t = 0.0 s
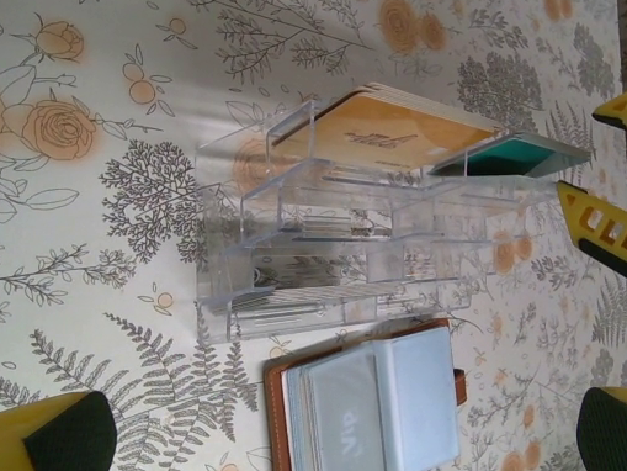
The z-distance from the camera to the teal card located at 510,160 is 256 millimeters.
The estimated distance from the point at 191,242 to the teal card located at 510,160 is 175 millimeters.
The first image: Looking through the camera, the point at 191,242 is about 249 millimeters away.
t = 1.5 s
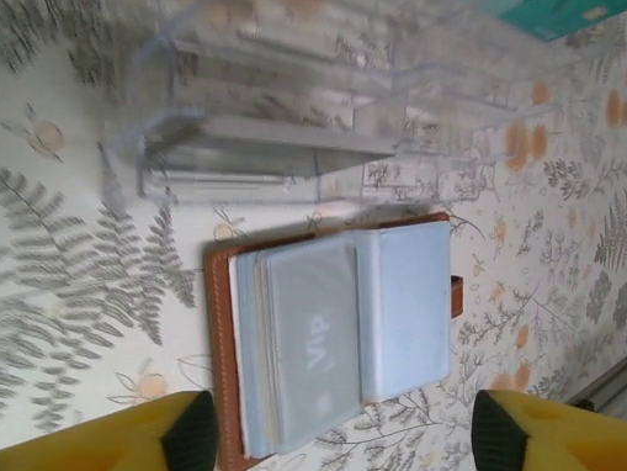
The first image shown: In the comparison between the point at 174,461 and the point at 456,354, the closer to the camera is the point at 174,461.
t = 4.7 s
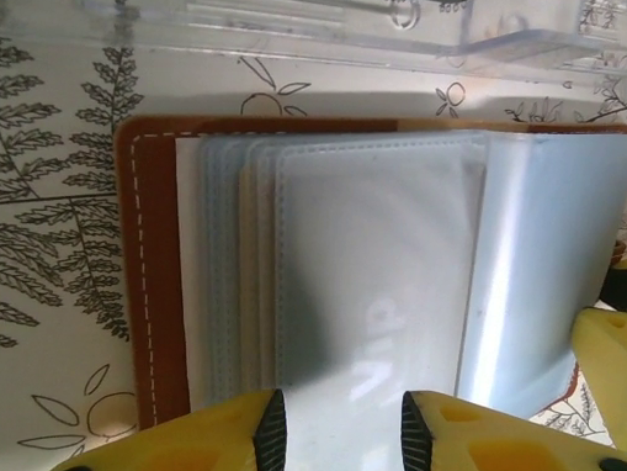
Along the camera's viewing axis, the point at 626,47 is 146 millimeters out.
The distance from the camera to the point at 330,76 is 100 millimeters.
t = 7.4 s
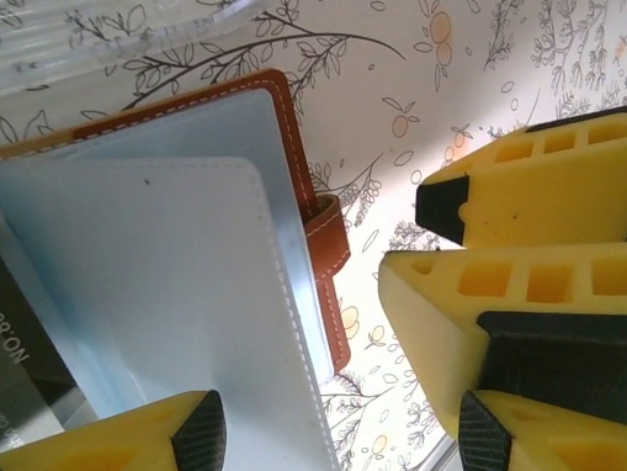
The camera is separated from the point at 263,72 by 134 millimeters.
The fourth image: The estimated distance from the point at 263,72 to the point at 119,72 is 39 millimeters.
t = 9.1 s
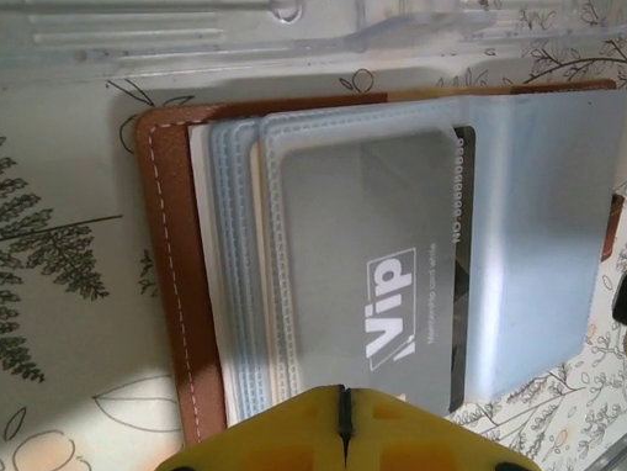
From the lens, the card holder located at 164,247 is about 95 millimeters away.
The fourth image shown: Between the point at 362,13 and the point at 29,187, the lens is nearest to the point at 29,187.
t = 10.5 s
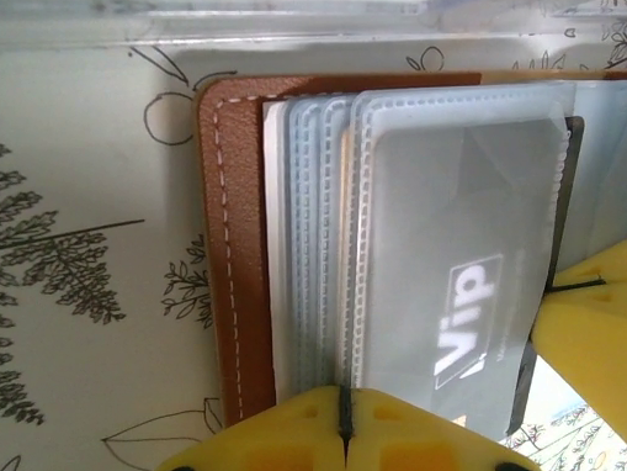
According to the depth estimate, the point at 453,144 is 83 millimeters from the camera.
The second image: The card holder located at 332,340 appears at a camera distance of 236 millimeters.
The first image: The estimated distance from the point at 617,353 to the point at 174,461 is 587 millimeters.
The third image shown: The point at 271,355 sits 95 millimeters from the camera.
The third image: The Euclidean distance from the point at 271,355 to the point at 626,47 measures 145 millimeters.
